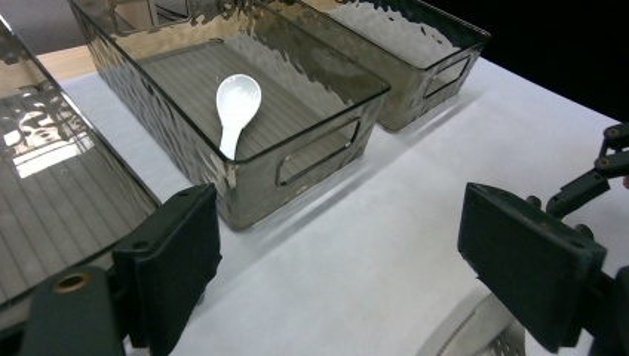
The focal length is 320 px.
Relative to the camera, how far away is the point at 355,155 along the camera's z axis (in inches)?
11.75

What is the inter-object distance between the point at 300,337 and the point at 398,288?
7.7 centimetres

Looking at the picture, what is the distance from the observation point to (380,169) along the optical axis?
11.95 inches

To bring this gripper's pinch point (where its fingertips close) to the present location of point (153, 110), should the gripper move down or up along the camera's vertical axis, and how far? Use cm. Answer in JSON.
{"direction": "up", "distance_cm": 5.9}

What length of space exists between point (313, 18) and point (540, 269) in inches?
13.11

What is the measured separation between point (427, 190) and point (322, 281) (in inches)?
5.36

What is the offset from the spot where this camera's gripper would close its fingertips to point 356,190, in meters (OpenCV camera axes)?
(0.027, 0.003, 0.169)

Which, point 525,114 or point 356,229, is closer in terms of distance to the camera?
point 356,229

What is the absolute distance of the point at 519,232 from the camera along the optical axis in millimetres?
74

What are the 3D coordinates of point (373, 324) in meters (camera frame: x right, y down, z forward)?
(0.038, 0.095, 0.209)

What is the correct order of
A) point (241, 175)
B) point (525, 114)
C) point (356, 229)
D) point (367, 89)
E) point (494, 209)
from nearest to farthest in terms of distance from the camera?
point (494, 209), point (241, 175), point (356, 229), point (367, 89), point (525, 114)

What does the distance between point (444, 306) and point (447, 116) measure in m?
0.233

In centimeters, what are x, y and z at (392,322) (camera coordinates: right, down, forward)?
(5.1, 9.5, 21.1)

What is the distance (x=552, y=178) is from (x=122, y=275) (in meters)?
0.394

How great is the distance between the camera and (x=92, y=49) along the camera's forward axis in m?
0.301

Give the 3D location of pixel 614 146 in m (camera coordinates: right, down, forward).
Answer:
(0.205, -0.022, 0.218)

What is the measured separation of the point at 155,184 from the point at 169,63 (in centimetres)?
17.5

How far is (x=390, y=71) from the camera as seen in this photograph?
303 millimetres

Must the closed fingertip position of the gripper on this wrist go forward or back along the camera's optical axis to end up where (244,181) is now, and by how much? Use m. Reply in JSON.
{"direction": "forward", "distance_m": 0.082}

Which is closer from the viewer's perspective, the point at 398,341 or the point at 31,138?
the point at 398,341

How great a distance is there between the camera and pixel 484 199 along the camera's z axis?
0.086 m

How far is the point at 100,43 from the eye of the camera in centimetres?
26.9

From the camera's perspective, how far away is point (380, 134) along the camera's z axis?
33.7 centimetres

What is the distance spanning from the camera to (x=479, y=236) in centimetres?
8.8

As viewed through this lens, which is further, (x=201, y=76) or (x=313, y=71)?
(x=201, y=76)

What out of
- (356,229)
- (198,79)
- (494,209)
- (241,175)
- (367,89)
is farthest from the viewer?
(198,79)

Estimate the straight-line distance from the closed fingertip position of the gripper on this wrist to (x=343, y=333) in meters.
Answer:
0.127
